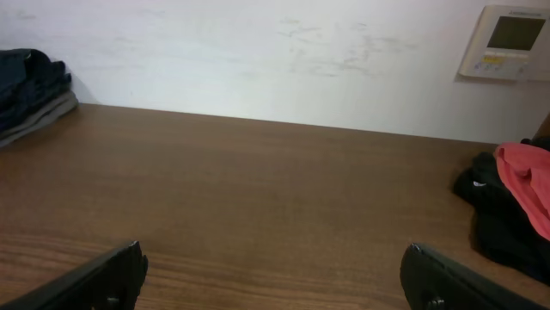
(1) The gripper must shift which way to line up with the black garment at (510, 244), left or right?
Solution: Going by the photo, right.
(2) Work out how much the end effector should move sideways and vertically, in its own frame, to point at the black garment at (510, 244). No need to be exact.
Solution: Shift 29 centimeters right and 17 centimeters down.
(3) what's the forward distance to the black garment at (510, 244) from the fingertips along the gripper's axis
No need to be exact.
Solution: Estimated 19 centimeters.
